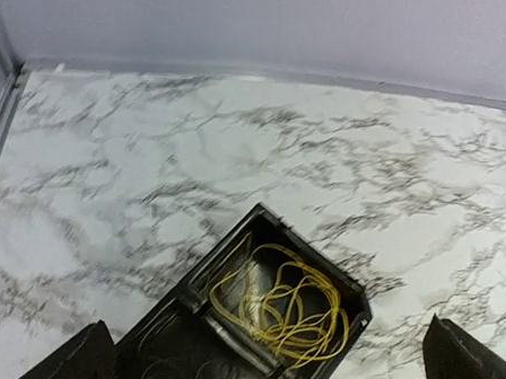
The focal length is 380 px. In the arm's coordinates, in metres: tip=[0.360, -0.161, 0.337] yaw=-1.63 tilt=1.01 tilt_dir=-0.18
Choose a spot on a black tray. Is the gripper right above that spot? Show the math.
Black tray: pixel (184, 362)
Going straight down, the gripper lands at: (214, 363)
Gap right in the picture ≈ -0.032 m
Gap up in the picture ≈ -0.001 m
Picture right, in the arm's axes = (cos(yaw), sin(yaw)) = (cos(-1.63), sin(-1.63)) = (-0.059, -0.998)
Picture up, in the arm's axes = (-sin(yaw), cos(yaw)) = (0.998, -0.059)
Move = gap right × picture right + gap up × picture up = -0.032 × (-0.059, -0.998) + (-0.001) × (0.998, -0.059) = (0.001, 0.032) m
New position = tip + move = (0.360, -0.161) + (0.001, 0.032) = (0.361, -0.129) m
Length of the move = √(0.001² + 0.032²) = 0.032 m
Lined up (within 0.02 m)? 0.032 ≥ 0.02, so no
